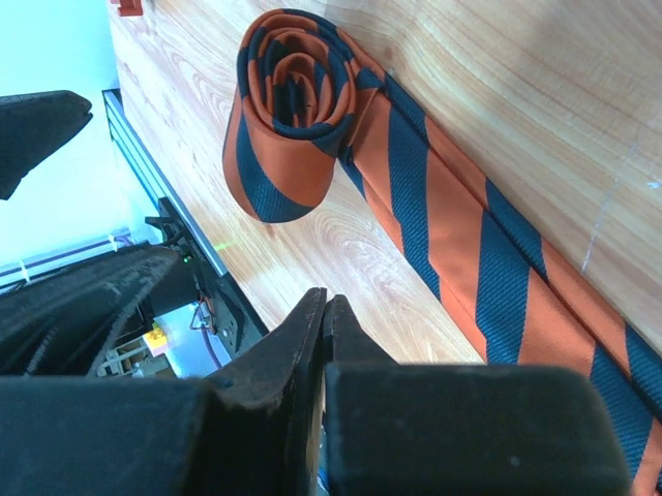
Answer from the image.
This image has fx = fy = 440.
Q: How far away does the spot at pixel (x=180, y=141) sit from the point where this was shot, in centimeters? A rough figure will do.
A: 43 centimeters
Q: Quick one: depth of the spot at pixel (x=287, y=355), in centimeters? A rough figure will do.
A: 9 centimeters
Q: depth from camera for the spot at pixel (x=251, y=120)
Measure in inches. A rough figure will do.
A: 6 inches
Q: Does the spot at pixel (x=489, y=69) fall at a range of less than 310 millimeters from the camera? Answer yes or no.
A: yes
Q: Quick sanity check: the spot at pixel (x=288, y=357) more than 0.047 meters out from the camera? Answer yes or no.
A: yes
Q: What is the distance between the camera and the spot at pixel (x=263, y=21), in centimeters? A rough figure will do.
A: 18 centimeters
